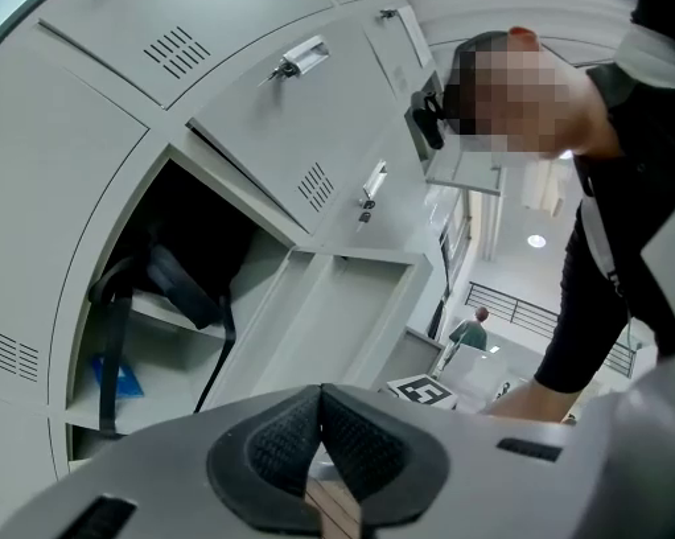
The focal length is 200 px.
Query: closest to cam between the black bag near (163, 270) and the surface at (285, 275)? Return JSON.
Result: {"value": "black bag near (163, 270)"}
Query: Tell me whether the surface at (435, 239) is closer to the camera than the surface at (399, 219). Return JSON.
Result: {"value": false}
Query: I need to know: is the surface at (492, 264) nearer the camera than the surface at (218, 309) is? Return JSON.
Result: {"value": false}
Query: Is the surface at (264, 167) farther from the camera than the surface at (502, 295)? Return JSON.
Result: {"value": false}
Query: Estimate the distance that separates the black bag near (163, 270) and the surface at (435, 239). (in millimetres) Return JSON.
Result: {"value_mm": 799}
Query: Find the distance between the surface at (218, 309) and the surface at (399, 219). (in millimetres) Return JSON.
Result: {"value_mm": 537}
